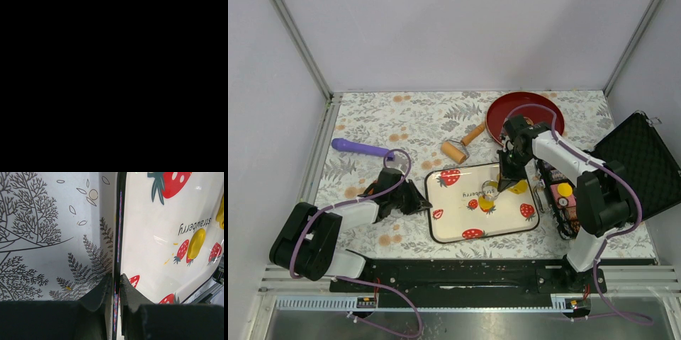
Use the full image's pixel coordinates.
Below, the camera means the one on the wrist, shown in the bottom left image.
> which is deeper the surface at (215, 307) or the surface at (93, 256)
The surface at (93, 256)
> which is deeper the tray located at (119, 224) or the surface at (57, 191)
The tray located at (119, 224)
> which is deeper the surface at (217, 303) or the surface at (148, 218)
The surface at (217, 303)
